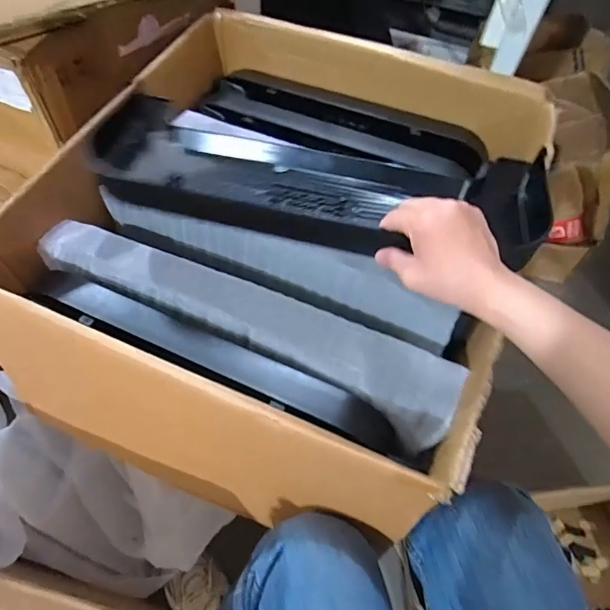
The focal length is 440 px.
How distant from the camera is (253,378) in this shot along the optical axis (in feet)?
1.515

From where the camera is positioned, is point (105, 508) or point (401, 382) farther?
point (105, 508)

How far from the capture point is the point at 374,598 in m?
0.375

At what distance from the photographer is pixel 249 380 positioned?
1.507ft

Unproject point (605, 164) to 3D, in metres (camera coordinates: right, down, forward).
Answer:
(0.606, -0.280, 0.957)

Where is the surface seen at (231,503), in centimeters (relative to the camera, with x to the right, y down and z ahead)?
(-9.2, 24.6, 52.9)

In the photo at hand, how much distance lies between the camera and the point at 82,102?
2.549 ft

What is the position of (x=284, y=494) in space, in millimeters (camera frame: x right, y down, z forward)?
(-22, 203, 460)

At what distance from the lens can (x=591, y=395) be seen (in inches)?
12.60

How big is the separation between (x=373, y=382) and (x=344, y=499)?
0.118 metres

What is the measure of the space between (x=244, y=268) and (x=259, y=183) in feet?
0.405

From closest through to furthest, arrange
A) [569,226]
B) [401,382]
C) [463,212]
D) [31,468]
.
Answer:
[463,212] < [401,382] < [31,468] < [569,226]

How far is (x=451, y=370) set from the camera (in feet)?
1.541

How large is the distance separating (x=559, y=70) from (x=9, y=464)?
5.587 ft

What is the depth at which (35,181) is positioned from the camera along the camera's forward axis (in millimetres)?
514

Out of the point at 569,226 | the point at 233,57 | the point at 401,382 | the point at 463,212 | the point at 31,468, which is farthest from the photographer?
the point at 569,226

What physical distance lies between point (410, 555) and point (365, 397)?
0.166 m

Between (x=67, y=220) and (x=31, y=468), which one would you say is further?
(x=31, y=468)

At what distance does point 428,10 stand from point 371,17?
0.822 m

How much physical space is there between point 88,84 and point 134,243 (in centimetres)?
42.0

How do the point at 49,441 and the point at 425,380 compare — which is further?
the point at 49,441

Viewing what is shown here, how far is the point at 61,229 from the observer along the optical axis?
0.549 metres

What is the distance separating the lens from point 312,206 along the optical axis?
0.485 metres
